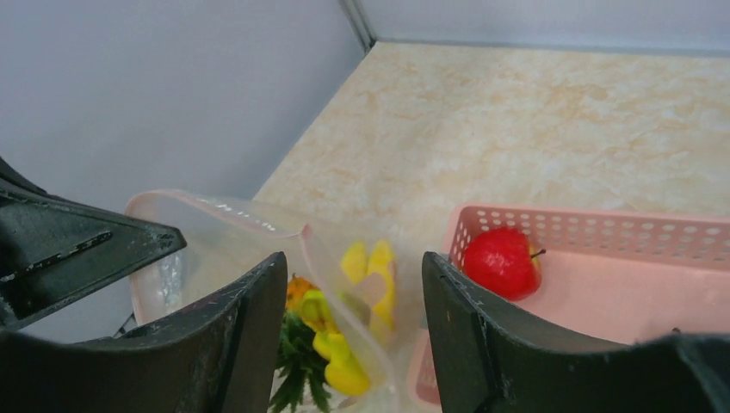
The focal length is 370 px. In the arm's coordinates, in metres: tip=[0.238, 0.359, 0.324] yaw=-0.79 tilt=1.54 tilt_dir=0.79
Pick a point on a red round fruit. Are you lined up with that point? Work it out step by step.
Red round fruit: at (500, 262)
Spot straight below the gripper: (482, 404)
Offset right in the picture ~ 0.051 m
Offset up in the picture ~ 0.108 m
Picture right, in the arm's axes = (cos(yaw), sin(yaw)) = (cos(-0.79), sin(-0.79)) = (0.704, -0.710)
Picture up, in the arm's axes = (-sin(yaw), cos(yaw)) = (0.710, 0.704)
Move = offset right * picture right + offset up * picture up = 0.051 * (0.704, -0.710) + 0.108 * (0.710, 0.704) = (0.113, 0.040) m
New position = tip + move = (0.238, 0.359) + (0.113, 0.040) = (0.351, 0.399) m
Length of the move = sqrt(0.113**2 + 0.040**2) = 0.120 m
Lined up (within 0.02 m)? 0.120 >= 0.02, so no
